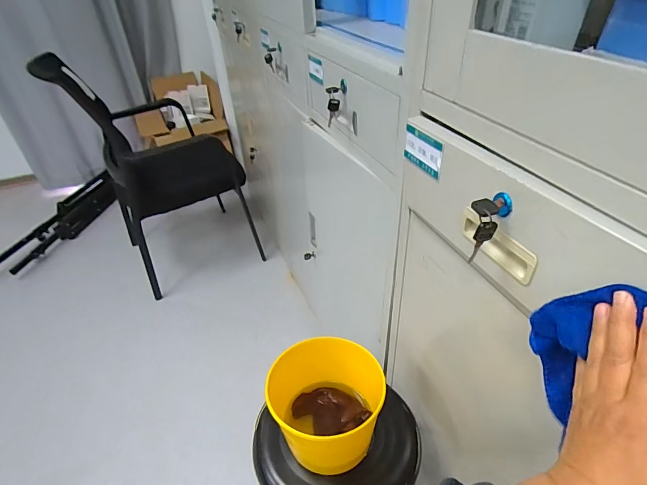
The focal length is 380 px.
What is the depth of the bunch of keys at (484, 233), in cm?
38.0
